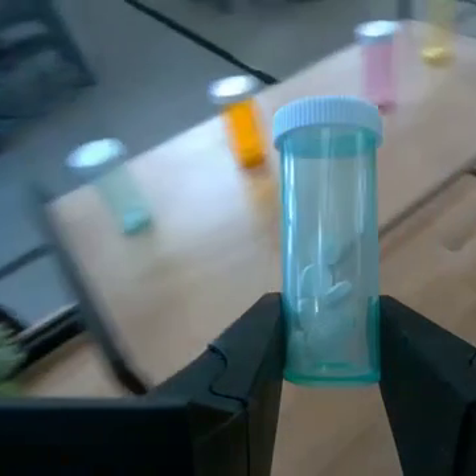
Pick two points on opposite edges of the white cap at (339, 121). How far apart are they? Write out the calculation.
Physical size ~ 2.6 cm
Edge pixels: (272, 123), (381, 120)
Apparent size = sqrt((381 - 272)**2 + (123 - 120)**2) = 109 px
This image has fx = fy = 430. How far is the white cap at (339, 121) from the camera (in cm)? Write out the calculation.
Depth = focal length * physical size / apparent size = 430 * 2.6 / 109 = 10.3 cm
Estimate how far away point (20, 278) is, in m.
1.69
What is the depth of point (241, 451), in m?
0.05
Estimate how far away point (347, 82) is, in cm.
38.4
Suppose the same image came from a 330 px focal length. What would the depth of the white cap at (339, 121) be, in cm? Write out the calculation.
Depth = focal length * physical size / apparent size = 330 * 2.6 / 109 = 7.9 cm
